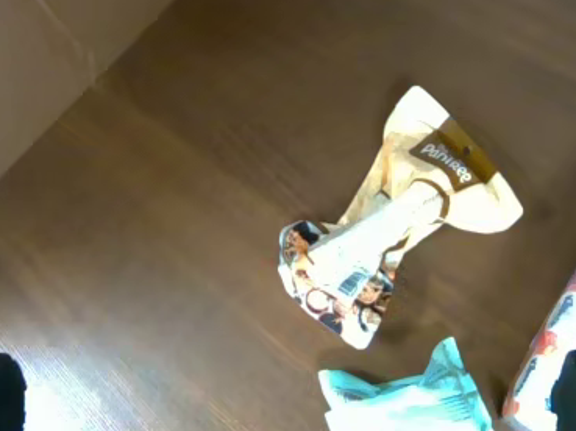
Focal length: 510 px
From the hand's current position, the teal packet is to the right.
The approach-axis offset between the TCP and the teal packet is 19 centimeters.
